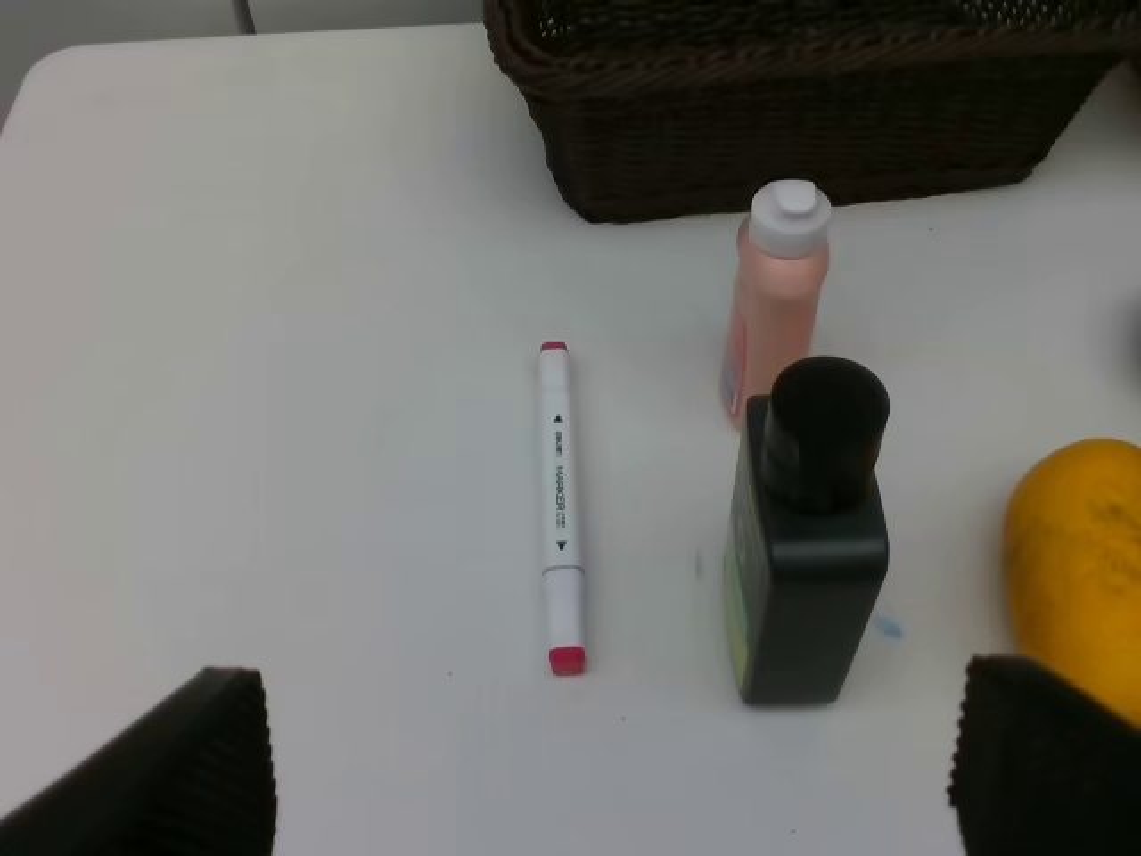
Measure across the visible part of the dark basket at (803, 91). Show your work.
Physical span ≈ 24.9 cm
Edge pixels: (530, 112), (1077, 112)
Span in the image = 1077 - 530 = 547 px
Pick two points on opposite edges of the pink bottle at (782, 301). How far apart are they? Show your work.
Physical span ≈ 3.1 cm
Edge pixels: (733, 296), (817, 305)
Span in the image = √((817 - 733)² + (305 - 296)²) = 84 px
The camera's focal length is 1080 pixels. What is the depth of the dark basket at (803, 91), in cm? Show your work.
Depth = focal length · physical span / span in the image = 1080 · 24.9 / 547 = 49.2 cm
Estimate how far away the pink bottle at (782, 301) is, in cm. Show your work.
Depth = focal length · physical span / span in the image = 1080 · 3.1 / 84 = 39.9 cm
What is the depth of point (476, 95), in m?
0.596
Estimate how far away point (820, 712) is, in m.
0.379
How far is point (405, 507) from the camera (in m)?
0.435
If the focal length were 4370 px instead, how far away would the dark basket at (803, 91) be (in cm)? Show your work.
Depth = focal length · physical span / span in the image = 4370 · 24.9 / 547 = 198.9 cm
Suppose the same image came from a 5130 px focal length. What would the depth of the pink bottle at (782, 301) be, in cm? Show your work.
Depth = focal length · physical span / span in the image = 5130 · 3.1 / 84 = 189.3 cm
